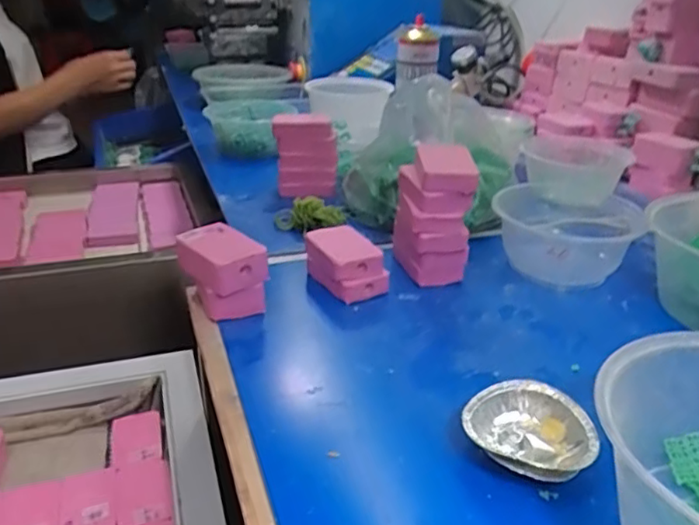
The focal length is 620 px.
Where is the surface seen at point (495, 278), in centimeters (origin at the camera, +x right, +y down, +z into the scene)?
(13.6, 1.5, 57.9)

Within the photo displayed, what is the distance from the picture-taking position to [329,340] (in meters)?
0.47

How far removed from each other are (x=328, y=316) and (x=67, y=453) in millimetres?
333

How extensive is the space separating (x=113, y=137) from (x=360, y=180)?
0.96m

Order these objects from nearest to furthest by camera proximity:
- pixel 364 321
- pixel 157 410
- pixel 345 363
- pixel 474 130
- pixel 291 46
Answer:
1. pixel 345 363
2. pixel 364 321
3. pixel 157 410
4. pixel 474 130
5. pixel 291 46

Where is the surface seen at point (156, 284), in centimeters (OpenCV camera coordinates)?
(-24.7, 2.8, 79.0)

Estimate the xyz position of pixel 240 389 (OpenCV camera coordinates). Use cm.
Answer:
(-7.4, 8.6, 42.0)

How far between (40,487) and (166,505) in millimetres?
114

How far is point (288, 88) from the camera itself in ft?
3.77

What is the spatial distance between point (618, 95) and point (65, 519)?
0.83 metres

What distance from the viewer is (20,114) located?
3.598ft

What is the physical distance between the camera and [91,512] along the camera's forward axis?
0.52m

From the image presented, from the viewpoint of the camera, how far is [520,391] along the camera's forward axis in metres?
0.37

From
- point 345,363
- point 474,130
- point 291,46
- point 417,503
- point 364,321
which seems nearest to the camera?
point 417,503

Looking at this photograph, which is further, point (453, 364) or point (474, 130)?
point (474, 130)

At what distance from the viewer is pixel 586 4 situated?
1058mm

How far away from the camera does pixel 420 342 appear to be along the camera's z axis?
18.55 inches

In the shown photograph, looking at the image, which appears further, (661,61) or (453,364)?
(661,61)

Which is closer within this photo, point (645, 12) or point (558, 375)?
point (558, 375)

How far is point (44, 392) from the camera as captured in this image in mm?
643

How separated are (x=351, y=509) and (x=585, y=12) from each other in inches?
40.20

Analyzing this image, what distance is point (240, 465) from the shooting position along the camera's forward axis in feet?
1.15

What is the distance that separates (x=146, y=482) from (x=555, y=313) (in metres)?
0.39
